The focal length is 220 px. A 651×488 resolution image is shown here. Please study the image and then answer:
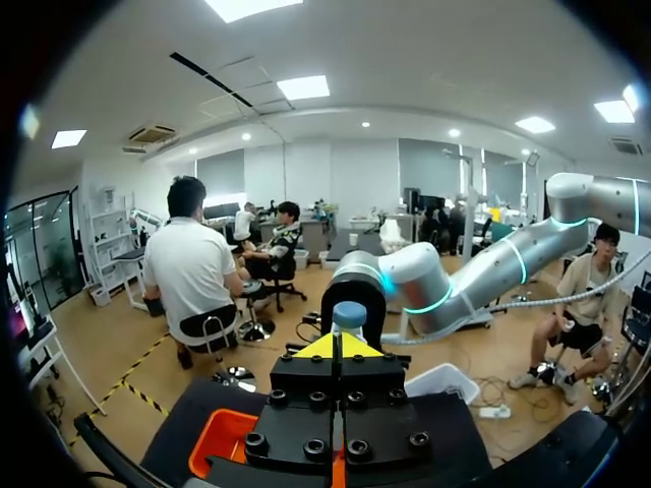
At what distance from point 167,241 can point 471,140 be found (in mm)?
5410

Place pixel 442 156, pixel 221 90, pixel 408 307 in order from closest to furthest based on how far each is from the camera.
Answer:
1. pixel 408 307
2. pixel 221 90
3. pixel 442 156

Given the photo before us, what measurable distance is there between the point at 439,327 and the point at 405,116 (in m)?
3.656

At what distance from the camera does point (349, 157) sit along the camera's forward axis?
453.6cm

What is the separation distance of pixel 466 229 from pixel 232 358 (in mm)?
2429

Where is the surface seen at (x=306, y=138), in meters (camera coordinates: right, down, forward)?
(-0.664, -2.635, 4.416)

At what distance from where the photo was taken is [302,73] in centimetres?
178.3

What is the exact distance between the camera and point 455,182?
4578mm

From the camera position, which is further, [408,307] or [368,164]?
[368,164]

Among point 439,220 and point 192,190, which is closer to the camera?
point 192,190

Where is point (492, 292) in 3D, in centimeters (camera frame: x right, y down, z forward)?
(28.1, 6.9, 30.9)

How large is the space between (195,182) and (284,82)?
1.949 metres

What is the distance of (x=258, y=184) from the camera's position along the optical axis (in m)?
4.769

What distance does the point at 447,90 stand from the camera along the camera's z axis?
6.400 feet

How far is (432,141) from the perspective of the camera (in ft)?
14.268

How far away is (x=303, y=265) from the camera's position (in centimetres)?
350.9

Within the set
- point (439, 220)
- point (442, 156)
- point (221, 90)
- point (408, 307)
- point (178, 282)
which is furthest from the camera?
point (442, 156)

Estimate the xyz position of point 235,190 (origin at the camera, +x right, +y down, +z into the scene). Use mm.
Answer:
(-2511, -1588, 4845)

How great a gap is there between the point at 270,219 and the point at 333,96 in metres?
2.514

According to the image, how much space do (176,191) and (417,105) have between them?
341.1 centimetres

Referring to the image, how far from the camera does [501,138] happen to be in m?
2.961

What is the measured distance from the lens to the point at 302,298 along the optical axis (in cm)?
247.7

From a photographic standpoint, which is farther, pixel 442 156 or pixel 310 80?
pixel 442 156
